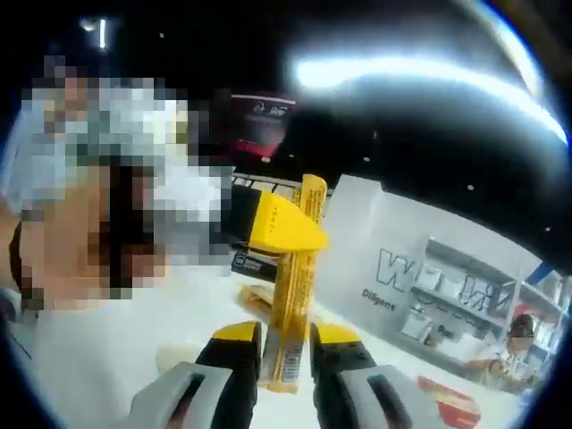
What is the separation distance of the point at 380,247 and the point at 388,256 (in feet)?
0.65

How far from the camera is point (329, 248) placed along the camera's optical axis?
2.84 metres

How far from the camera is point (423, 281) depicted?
1.65 metres

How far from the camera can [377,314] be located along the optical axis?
2.30 m

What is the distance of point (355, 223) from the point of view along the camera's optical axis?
276.4 centimetres

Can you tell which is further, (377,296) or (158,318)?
(377,296)

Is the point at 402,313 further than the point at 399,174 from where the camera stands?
No

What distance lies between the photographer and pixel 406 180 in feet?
7.93

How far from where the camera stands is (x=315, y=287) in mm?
2783

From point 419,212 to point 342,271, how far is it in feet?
5.13

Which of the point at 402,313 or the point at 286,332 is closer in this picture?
the point at 286,332

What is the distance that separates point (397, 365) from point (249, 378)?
709mm

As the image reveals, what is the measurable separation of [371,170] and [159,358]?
3.22 m

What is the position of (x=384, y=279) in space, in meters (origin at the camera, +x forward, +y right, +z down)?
(2.413, 1.454, 0.687)

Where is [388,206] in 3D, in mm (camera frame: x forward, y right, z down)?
(2671, 1653, -406)

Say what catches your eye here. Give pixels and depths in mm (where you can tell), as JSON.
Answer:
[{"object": "slim yellow coffee stick pouch", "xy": [290, 305], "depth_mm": 100}, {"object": "white table", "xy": [106, 358]}]

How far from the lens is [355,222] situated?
2.77 metres

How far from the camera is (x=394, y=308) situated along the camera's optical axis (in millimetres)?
2198
